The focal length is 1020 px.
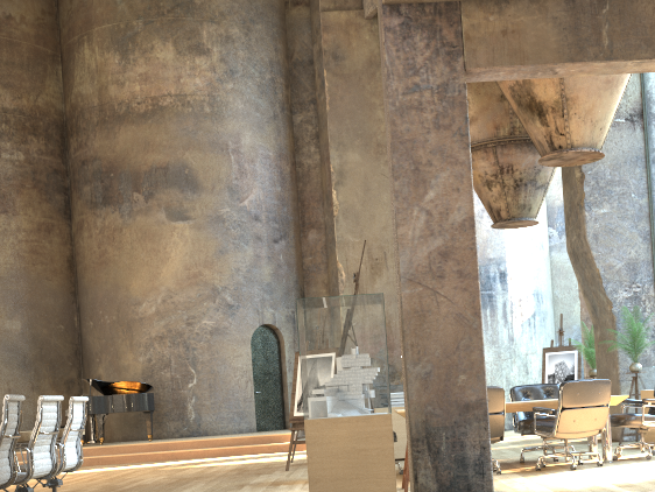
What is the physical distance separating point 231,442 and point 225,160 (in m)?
6.30

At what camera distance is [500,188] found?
1711 centimetres

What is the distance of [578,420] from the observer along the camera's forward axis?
983cm

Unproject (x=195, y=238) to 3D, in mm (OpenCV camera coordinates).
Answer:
(-2712, -119, 21706)

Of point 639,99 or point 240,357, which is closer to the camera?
point 639,99

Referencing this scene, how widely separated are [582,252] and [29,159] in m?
13.0

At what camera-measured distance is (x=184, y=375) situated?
21240mm

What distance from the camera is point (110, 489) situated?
39.3 feet

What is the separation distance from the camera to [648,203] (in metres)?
14.4

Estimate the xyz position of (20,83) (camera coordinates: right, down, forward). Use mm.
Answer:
(-6472, -3355, 23128)

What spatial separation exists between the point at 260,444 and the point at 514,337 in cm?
618

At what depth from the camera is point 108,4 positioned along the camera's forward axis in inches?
893

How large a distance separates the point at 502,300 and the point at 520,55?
13.8m

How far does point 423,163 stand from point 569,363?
9.94 meters

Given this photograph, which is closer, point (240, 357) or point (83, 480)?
point (83, 480)

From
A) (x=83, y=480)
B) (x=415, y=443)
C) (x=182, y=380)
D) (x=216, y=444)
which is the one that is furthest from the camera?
(x=182, y=380)

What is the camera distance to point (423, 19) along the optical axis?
26.9 feet

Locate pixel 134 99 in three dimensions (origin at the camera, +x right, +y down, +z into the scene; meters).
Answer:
(-3.94, -2.94, 22.21)

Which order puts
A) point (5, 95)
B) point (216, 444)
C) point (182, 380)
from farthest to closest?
point (5, 95)
point (182, 380)
point (216, 444)

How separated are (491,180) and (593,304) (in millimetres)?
3098

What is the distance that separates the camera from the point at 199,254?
21669 mm

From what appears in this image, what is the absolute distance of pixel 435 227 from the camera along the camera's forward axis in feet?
26.1

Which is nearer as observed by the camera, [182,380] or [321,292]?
[182,380]
